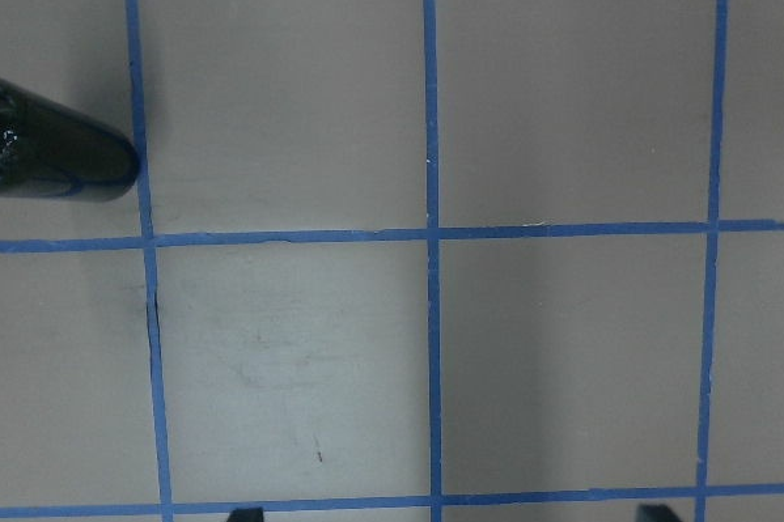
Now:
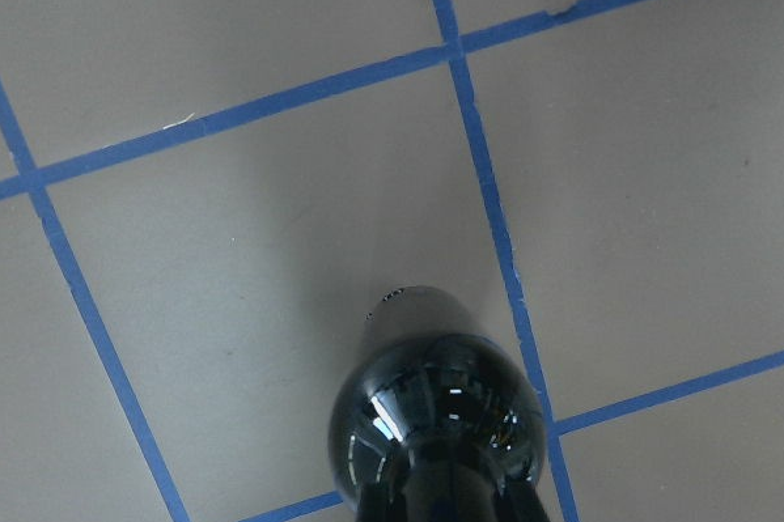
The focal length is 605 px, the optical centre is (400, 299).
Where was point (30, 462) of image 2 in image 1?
[355, 412]
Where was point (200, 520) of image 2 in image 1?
[448, 486]
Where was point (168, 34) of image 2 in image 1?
[547, 173]
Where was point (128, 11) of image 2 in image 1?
[529, 153]
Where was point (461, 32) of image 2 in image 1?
[720, 218]
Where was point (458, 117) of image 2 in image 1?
[703, 267]
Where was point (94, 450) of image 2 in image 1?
[399, 416]
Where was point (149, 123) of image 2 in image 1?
[516, 220]
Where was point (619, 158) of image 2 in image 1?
out of view
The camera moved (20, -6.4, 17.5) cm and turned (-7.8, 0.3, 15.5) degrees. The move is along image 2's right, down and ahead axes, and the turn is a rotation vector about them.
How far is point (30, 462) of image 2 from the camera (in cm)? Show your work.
In image 1: (355, 412)
Lens distortion: small
Corrected for the turn = (355, 412) rotated by (7.8, -0.3, -15.5) degrees = (373, 338)
Parallax in x = 373 - 30 = 343 px
Pixels from centre = 373 - 400 = -27 px
Depth = (focal length × move right - pixels from centre × move ahead) / parallax = (605 × 20 - (-27) × 17.5) / 343 = (12100 - (-472.5)) / 343 = 12572.5 / 343 = 36.7 cm
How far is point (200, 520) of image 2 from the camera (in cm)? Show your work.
In image 1: (448, 486)
Lens distortion: small
Corrected for the turn = (448, 486) rotated by (7.8, -0.3, -15.5) degrees = (479, 381)
Parallax in x = 479 - 200 = 279 px
Pixels from centre = 479 - 400 = 79 px
Depth = (focal length × move right - pixels from centre × move ahead) / parallax = (605 × 20 - 79 × 17.5) / 279 = (12100 - 1382.5) / 279 = 10717.5 / 279 = 38.4 cm
